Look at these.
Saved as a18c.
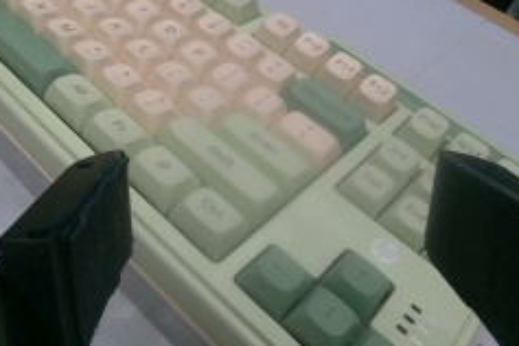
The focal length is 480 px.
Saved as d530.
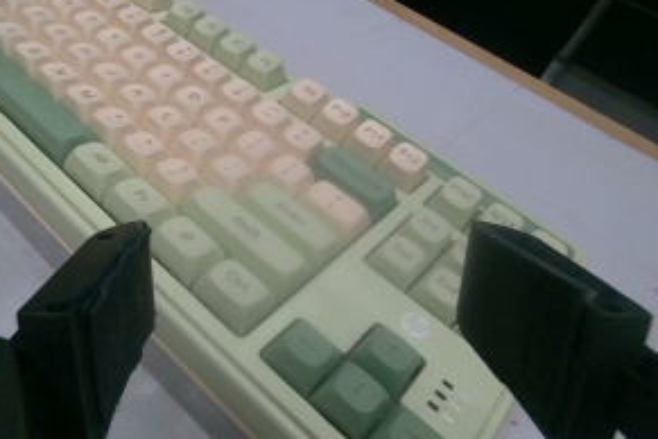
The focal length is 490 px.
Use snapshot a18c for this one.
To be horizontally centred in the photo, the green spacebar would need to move right.
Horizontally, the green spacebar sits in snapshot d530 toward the left.
